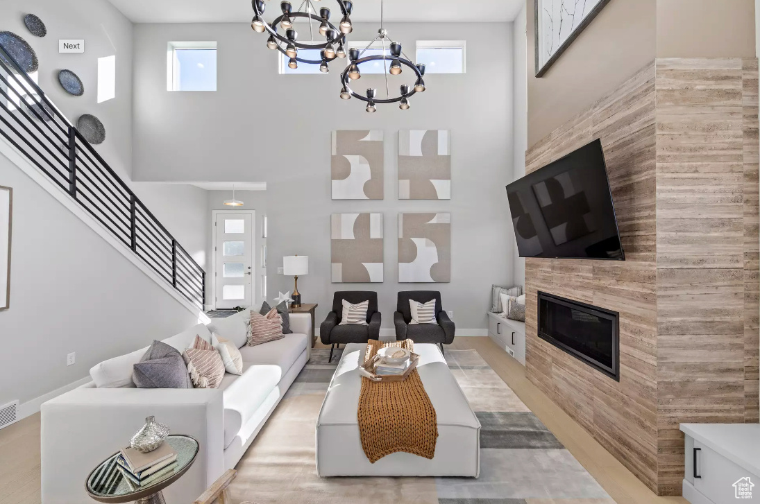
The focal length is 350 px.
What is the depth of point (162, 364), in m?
1.999
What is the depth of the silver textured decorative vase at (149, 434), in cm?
134.4
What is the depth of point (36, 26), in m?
3.732
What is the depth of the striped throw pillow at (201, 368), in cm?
234.6
